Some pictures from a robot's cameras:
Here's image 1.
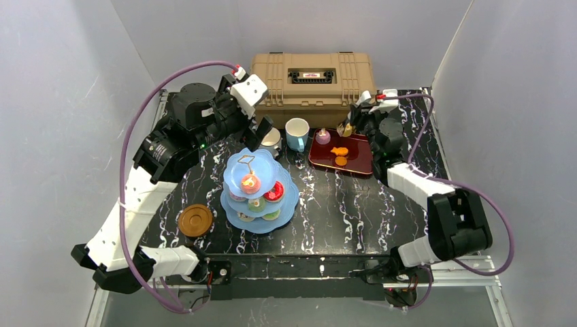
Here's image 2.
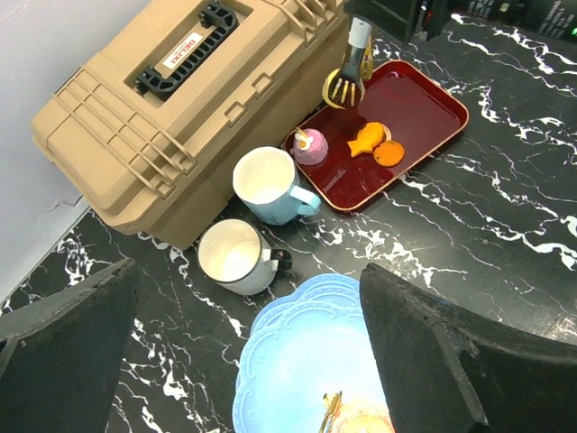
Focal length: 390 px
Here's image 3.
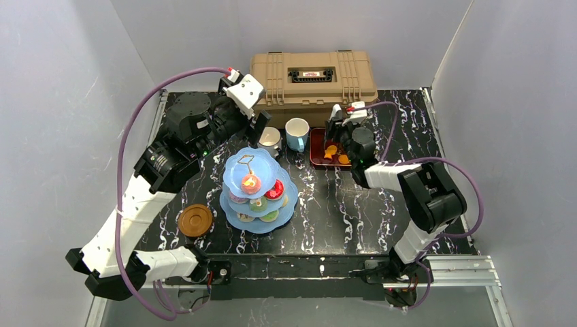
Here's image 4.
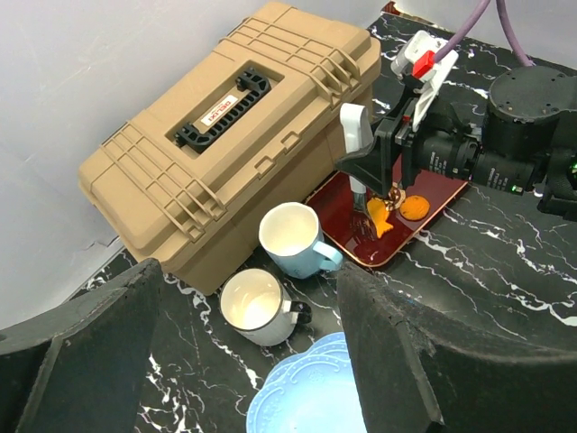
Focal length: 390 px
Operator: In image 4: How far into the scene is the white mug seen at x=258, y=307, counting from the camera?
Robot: 507 millimetres
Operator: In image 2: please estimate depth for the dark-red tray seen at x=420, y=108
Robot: 614 millimetres
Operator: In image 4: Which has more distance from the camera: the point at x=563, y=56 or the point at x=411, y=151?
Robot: The point at x=563, y=56
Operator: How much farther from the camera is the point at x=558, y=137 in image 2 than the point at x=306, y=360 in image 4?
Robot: 230 millimetres
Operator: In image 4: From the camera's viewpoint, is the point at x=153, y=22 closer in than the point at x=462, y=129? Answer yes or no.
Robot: No
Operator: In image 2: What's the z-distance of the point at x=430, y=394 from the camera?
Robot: 92 millimetres
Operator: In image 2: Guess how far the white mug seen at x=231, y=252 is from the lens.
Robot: 494 millimetres
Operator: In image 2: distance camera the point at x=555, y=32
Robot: 322 millimetres
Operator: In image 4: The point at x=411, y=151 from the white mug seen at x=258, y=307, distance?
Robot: 266 millimetres
